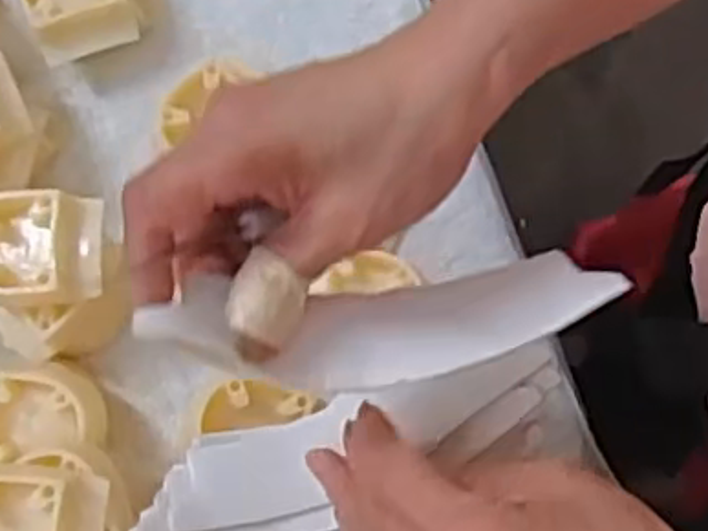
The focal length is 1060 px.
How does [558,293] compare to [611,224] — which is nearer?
[558,293]

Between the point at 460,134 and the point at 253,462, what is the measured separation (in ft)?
0.518

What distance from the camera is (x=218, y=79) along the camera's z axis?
0.488 metres

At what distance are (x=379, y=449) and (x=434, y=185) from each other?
0.102m

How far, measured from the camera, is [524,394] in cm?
41.0

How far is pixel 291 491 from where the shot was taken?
0.397 m

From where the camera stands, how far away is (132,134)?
516 millimetres

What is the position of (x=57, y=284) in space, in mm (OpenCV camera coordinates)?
(-125, 8, 454)

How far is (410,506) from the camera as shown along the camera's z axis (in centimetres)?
34.7

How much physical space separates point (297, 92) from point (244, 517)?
0.170 m

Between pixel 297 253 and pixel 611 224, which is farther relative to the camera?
pixel 611 224

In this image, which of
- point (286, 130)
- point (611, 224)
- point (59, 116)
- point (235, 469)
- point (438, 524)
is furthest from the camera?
point (611, 224)

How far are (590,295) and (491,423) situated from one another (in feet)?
0.272

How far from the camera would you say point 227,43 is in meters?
0.526

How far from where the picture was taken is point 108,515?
1.409 feet

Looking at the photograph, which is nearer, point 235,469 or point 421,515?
point 421,515

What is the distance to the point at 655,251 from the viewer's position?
1.130m

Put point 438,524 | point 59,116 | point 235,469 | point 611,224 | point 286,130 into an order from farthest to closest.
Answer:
1. point 611,224
2. point 59,116
3. point 235,469
4. point 438,524
5. point 286,130

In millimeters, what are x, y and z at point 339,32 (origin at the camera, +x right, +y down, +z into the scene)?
(-7, -117, 532)

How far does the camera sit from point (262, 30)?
0.530m

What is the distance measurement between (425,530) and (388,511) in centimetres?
1.7

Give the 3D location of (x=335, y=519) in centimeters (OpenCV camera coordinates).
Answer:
(-0.7, 9.6, 40.0)

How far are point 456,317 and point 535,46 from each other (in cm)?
9.1
